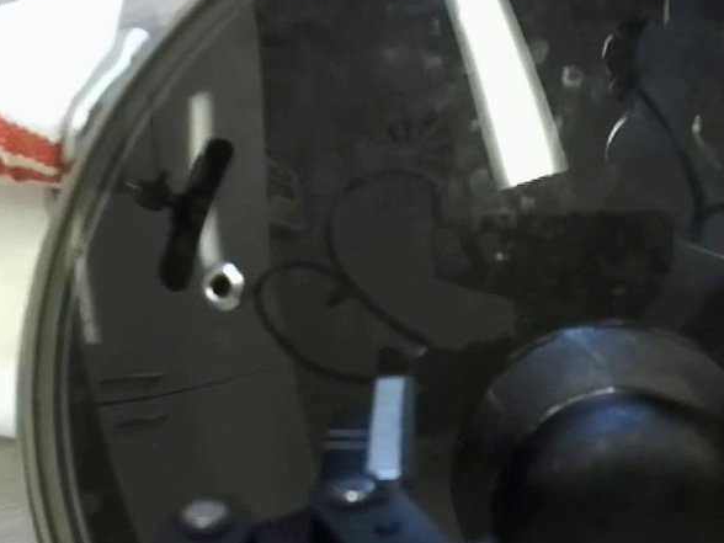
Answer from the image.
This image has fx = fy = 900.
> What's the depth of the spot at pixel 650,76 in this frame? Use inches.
6.7
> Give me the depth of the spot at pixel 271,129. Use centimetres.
18.6
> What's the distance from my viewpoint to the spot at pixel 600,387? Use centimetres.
15.0
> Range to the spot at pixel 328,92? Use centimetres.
18.3
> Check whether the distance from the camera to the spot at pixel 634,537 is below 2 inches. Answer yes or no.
no
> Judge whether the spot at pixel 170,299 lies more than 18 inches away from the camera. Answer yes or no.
no
